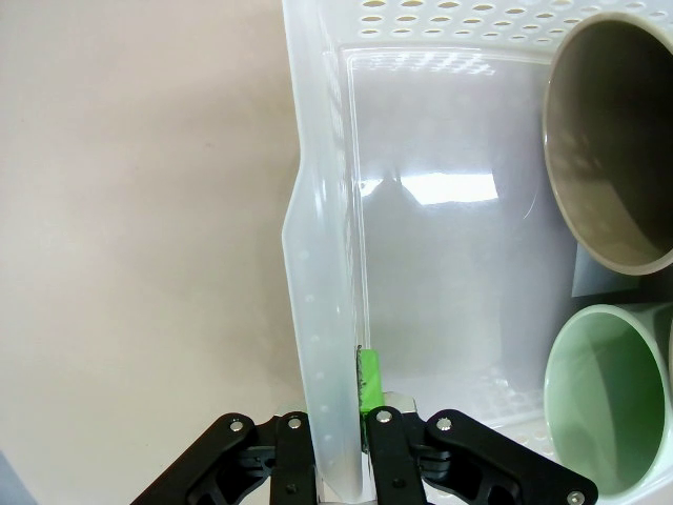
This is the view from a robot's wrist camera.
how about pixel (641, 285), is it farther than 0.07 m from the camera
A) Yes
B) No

A)

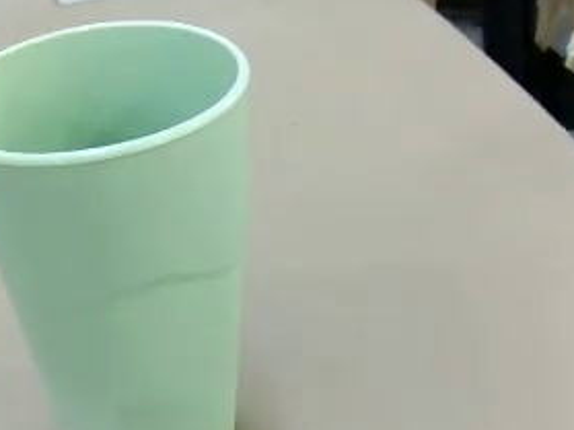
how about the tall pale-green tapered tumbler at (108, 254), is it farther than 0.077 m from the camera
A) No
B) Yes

B)

